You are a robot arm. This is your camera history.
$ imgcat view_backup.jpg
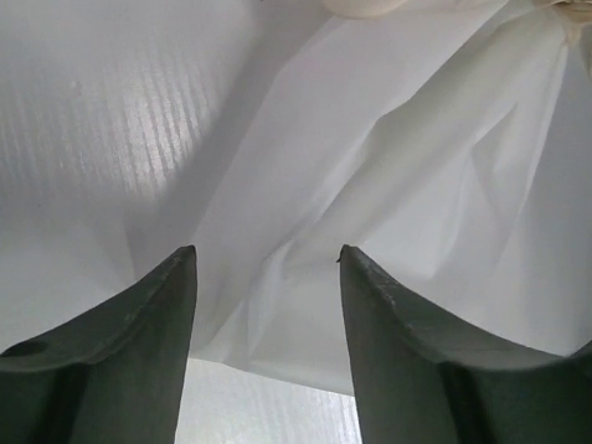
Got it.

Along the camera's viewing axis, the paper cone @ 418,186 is 21.7 cm out.
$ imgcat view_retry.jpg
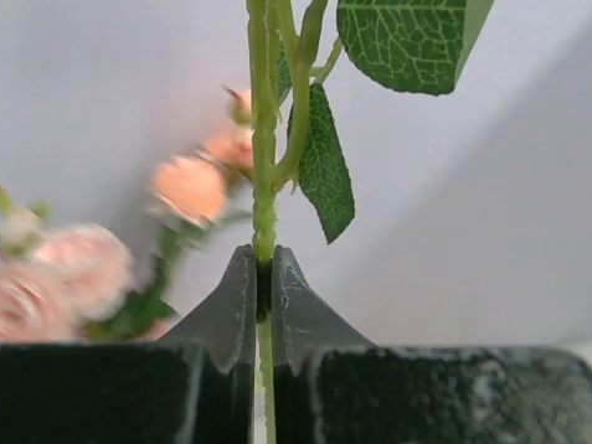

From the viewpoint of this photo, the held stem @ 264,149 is 12.1 cm away.
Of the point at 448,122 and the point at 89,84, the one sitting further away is the point at 448,122.
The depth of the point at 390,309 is 69.8 cm.
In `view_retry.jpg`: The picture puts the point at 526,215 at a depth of 69.3 cm.
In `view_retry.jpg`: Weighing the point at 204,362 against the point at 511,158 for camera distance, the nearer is the point at 204,362.
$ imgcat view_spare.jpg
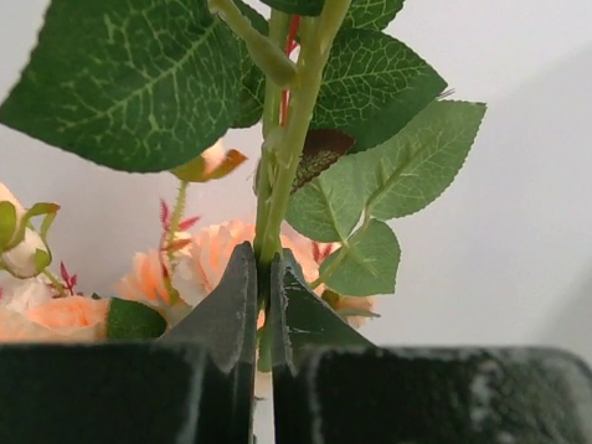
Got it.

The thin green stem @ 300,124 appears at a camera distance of 11.2 cm.
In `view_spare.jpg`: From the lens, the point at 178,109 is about 8.5 cm away.
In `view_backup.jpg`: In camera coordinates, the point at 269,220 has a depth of 17.9 cm.
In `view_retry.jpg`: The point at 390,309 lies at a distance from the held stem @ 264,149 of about 61.0 cm.
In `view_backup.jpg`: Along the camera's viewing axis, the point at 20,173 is 13.6 cm out.
